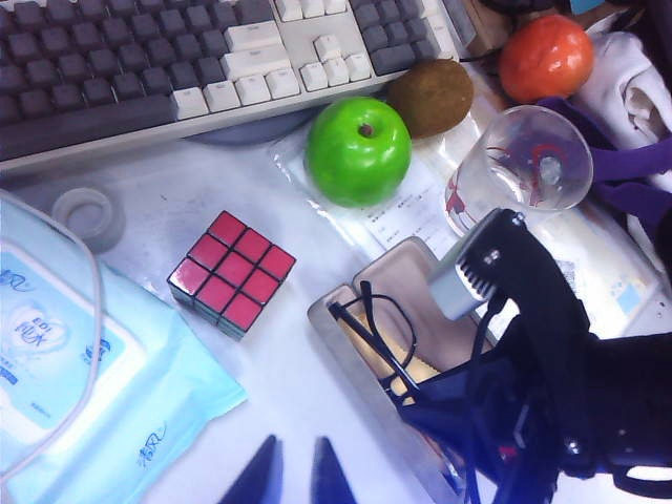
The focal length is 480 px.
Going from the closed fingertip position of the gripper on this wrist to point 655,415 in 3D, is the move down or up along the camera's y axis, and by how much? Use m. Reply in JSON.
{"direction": "down", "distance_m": 0.028}

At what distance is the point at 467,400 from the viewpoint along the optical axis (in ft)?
0.808

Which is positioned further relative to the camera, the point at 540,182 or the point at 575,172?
the point at 540,182

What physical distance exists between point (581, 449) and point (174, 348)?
225 mm

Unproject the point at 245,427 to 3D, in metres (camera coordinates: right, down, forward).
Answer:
(-0.068, 0.119, 0.326)

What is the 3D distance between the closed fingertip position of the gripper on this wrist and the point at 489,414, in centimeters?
15.7

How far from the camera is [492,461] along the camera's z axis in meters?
0.239

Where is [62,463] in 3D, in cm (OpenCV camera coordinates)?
(-15.5, 11.6, 26.2)

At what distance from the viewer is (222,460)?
317 mm

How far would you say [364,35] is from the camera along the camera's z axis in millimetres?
389

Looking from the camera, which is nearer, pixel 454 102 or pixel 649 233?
pixel 454 102

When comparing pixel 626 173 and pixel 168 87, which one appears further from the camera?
pixel 626 173

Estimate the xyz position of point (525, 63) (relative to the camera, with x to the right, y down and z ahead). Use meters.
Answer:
(0.154, -0.162, 0.408)

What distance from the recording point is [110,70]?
32.4cm

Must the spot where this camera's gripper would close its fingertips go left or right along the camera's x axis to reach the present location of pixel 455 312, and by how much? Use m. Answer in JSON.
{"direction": "right", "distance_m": 0.064}

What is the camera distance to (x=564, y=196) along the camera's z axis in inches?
13.51

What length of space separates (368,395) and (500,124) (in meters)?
0.218

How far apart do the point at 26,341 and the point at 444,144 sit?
1.124 ft

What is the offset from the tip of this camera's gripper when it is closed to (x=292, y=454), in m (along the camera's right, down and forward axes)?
(-0.027, 0.100, 0.234)

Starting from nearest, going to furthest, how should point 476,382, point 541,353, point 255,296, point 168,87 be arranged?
1. point 541,353
2. point 476,382
3. point 255,296
4. point 168,87

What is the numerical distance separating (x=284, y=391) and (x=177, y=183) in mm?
173

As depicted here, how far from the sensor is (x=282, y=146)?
39.0 cm

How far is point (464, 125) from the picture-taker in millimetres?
437

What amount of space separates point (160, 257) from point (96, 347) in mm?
83

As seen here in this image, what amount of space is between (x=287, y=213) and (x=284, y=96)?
0.089 m

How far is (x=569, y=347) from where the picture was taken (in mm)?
213

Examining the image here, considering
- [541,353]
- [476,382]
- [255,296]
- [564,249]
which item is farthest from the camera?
[564,249]
